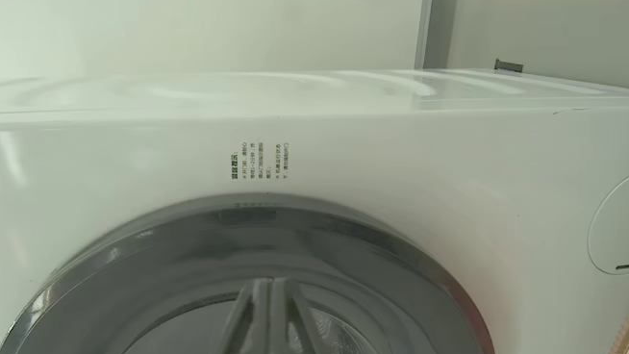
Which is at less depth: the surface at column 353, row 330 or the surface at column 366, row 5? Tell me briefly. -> The nearer one is the surface at column 353, row 330.
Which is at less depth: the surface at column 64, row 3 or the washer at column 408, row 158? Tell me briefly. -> The nearer one is the washer at column 408, row 158.
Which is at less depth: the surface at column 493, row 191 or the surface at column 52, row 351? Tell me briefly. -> The nearer one is the surface at column 52, row 351.
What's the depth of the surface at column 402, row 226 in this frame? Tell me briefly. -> Somewhere near 43 cm.
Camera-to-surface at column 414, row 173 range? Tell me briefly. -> The depth is 42 cm.
